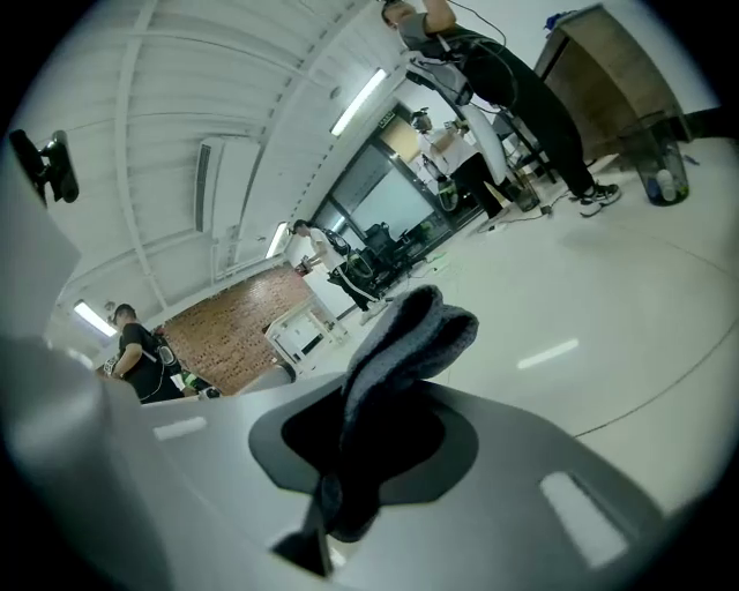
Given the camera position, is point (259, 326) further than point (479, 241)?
Yes

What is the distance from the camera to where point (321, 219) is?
4.256 m

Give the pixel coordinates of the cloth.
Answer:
(404, 336)

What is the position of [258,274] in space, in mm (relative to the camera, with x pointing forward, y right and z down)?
(4244, -3039, -409)

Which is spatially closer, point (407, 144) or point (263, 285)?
point (407, 144)

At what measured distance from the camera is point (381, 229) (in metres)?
3.100

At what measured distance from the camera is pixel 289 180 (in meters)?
2.915

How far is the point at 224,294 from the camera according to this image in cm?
339.2

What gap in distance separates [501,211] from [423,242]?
6.280ft

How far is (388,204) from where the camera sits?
3.388 meters

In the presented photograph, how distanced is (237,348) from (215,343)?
1.545 ft

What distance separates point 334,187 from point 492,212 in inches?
135.96

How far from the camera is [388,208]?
3.423 meters

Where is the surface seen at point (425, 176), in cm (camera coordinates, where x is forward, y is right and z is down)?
(280.4, 101.6, -208.6)

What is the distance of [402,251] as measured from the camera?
8.525 ft

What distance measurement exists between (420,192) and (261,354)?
15.430 feet

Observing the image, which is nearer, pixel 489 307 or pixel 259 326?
pixel 489 307

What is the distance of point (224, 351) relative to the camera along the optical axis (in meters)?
2.846
